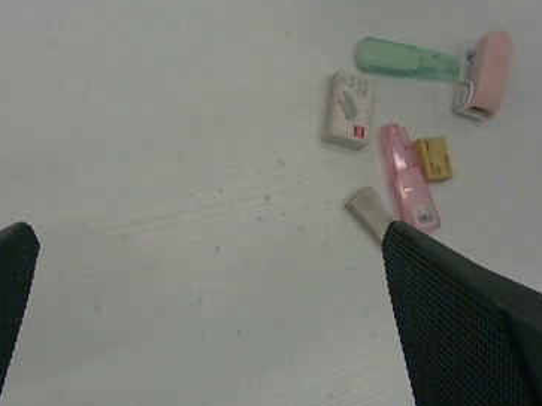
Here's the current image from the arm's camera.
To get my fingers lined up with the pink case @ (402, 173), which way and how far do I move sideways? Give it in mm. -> 132 millimetres right or so.
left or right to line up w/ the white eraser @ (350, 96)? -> Right!
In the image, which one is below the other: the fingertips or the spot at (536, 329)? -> In the image, the spot at (536, 329) is below the fingertips.
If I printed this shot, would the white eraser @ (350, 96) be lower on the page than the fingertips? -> No.
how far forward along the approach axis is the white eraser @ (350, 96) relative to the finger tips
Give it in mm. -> Looks like 242 millimetres.
